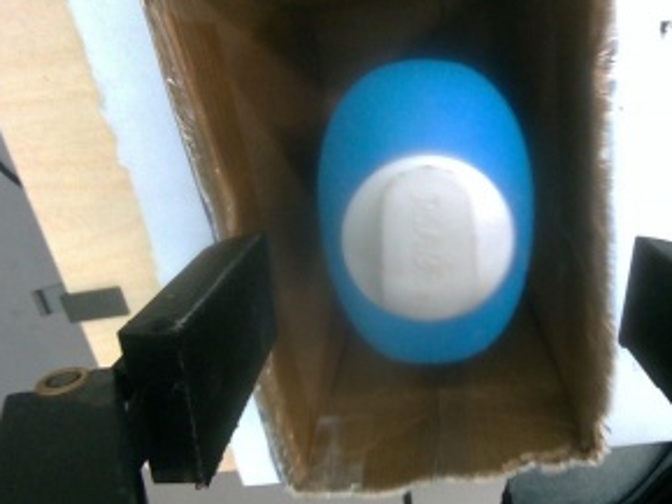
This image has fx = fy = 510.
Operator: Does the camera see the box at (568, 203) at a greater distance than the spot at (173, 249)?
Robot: Nope
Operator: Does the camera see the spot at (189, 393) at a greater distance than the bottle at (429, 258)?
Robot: Nope
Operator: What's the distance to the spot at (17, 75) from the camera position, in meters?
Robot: 0.322 meters, roughly.
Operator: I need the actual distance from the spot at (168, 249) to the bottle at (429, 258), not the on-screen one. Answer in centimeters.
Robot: That's roughly 25.8 centimeters.
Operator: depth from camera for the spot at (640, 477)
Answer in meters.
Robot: Around 0.415 meters.
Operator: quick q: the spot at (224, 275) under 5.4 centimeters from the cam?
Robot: Nope
